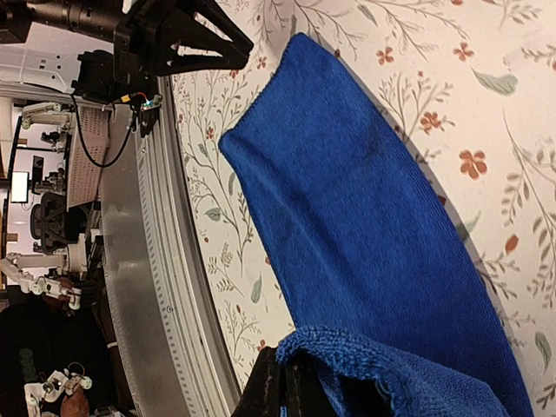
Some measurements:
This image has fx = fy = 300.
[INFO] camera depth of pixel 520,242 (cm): 12
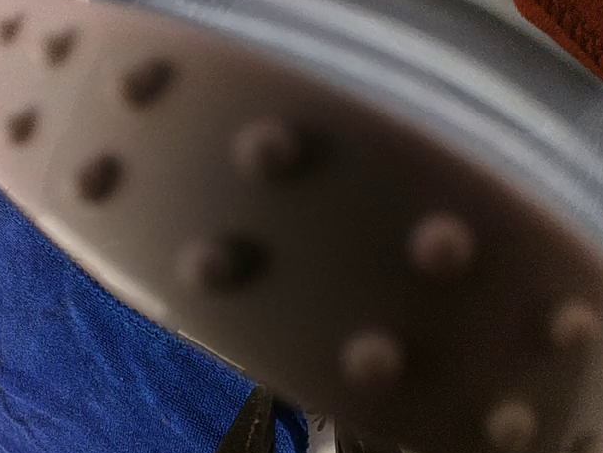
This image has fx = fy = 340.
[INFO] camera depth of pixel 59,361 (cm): 11
